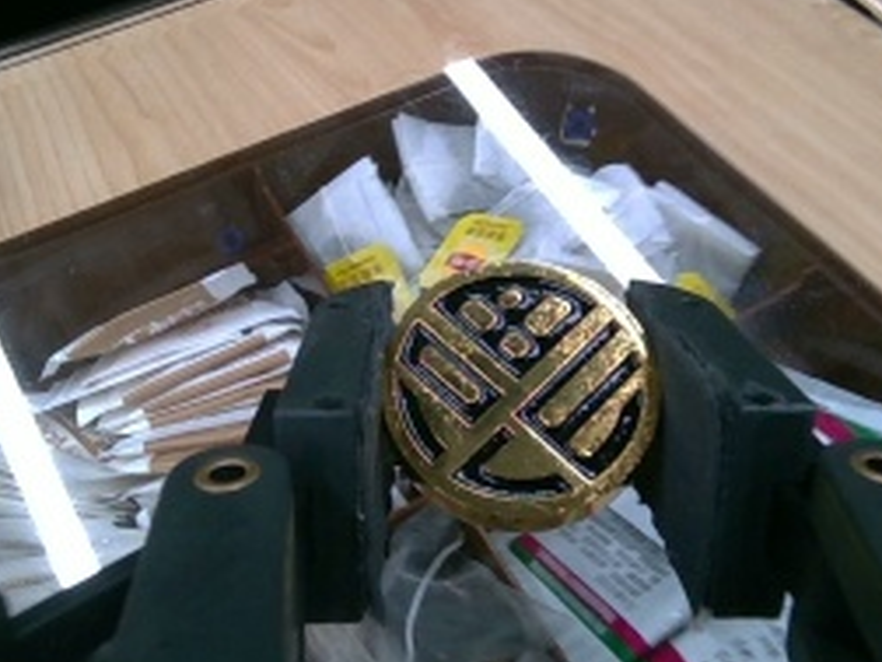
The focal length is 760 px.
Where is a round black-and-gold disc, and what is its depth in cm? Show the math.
Location: (519, 411)
Endpoints: (521, 264), (521, 530)
Apparent size = 530 - 264 = 266 px
True size: about 3.2 cm
Distance from the camera = focal length * true size / apparent size = 760 * 3.2 / 266 = 9.1 cm
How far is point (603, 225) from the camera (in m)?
0.236
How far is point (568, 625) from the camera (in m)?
0.166
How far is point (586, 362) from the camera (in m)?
0.089
